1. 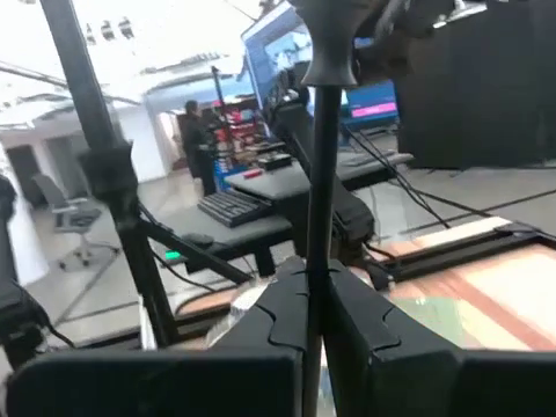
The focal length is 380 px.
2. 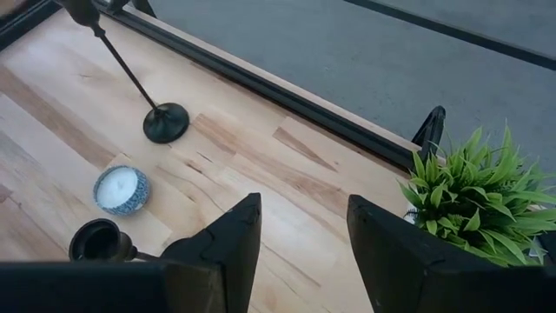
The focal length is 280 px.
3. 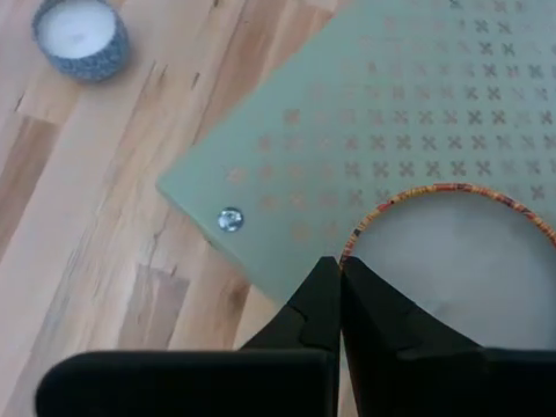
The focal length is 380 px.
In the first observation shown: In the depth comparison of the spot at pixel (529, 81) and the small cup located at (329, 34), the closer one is the small cup located at (329, 34).
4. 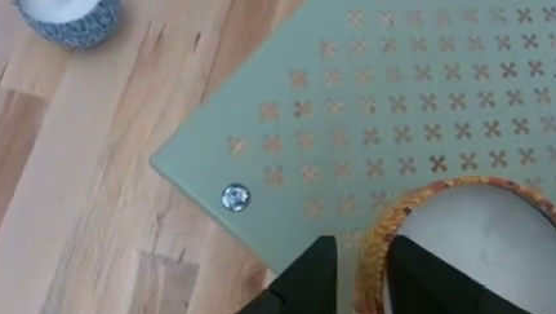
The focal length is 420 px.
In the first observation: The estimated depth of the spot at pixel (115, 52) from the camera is 14 ft.
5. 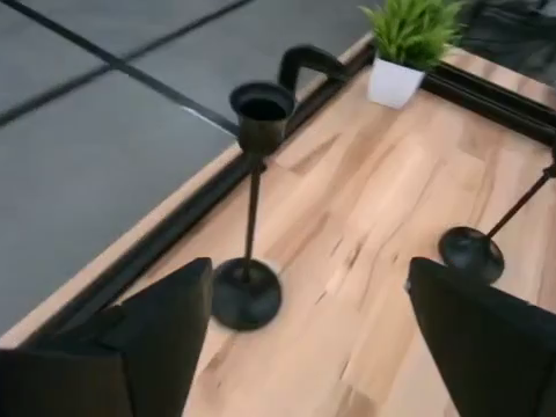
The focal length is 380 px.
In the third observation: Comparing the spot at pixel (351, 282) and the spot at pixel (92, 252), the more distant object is the spot at pixel (92, 252).
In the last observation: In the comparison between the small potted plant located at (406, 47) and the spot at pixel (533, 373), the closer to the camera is the spot at pixel (533, 373).
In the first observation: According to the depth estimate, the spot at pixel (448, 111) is 14 ft from the camera.
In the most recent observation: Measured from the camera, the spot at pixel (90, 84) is 6 ft away.
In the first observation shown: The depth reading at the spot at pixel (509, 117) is 13 ft.
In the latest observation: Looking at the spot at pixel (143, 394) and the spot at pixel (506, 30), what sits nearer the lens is the spot at pixel (143, 394).
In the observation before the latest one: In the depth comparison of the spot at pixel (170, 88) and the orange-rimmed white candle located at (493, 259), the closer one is the orange-rimmed white candle located at (493, 259).
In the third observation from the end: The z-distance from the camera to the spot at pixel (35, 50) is 1 ft.
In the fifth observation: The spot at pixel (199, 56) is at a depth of 7 ft.
